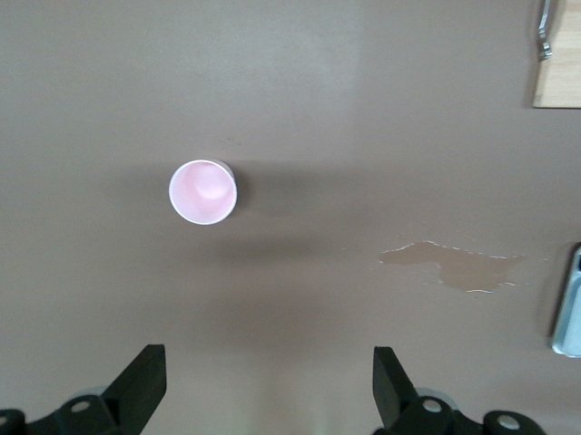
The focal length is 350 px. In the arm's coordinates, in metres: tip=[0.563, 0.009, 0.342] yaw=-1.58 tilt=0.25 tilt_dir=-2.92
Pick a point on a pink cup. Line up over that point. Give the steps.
Pink cup: pixel (202, 185)
Going straight down, the gripper lands at: (270, 185)
Gap right in the picture ≈ -0.091 m
Gap up in the picture ≈ 0.007 m
Picture right, in the arm's axes = (cos(yaw), sin(yaw)) = (cos(-1.58), sin(-1.58)) = (-0.009, -1.000)
Picture up, in the arm's axes = (-sin(yaw), cos(yaw)) = (1.000, -0.009)
Move = gap right × picture right + gap up × picture up = -0.091 × (-0.009, -1.000) + 0.007 × (1.000, -0.009) = (0.008, 0.091) m
Target = tip + move = (0.563, 0.009) + (0.008, 0.091) = (0.571, 0.100) m
Length of the move = √(0.008² + 0.091²) = 0.091 m
Lined up before moving (within 0.02 m)? 0.091 ≥ 0.02, so no
